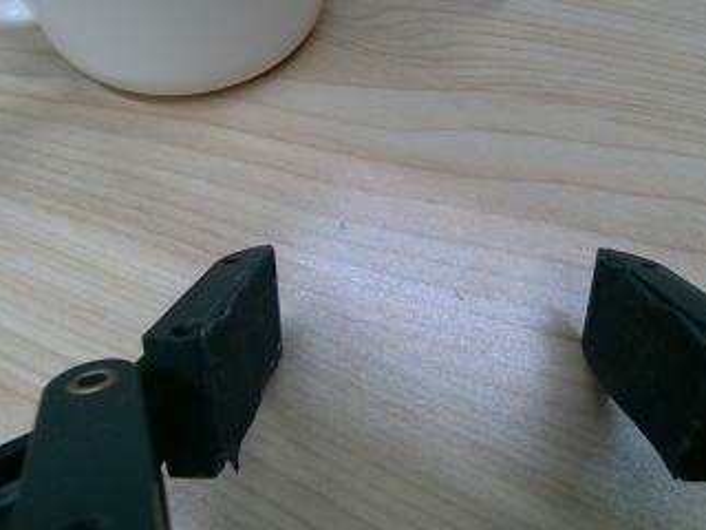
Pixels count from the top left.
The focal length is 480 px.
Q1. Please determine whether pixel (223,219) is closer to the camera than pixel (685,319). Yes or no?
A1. No

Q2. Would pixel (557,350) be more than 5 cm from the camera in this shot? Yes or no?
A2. Yes

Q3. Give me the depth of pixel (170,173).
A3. 13.3 cm

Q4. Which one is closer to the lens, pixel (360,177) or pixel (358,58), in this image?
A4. Pixel (360,177)

